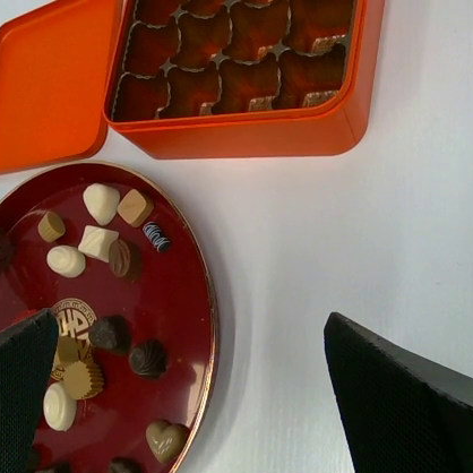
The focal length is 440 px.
What sign is the gold emblem at 74,314's horizontal offset from centre if rightward counts as positive, positive or negative?
a. negative b. positive
a. negative
Suppose the robot wants the gold emblem at 74,314 to leave its view as fast as possible. Should it rotate the camera right or left?
a. left b. right
b. right
Scanning sideways across the image, starting from which edge, right or left, would the orange lid at 41,118 turn up later?
a. right b. left
a. right
